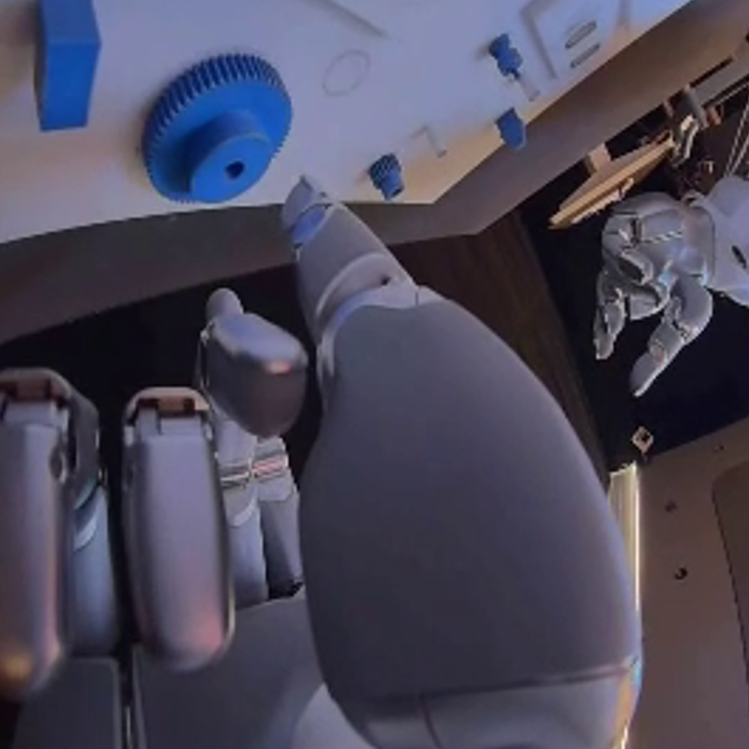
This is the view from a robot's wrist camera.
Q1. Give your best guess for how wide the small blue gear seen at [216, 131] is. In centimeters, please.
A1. 5.8

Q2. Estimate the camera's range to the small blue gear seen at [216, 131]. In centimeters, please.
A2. 12.2

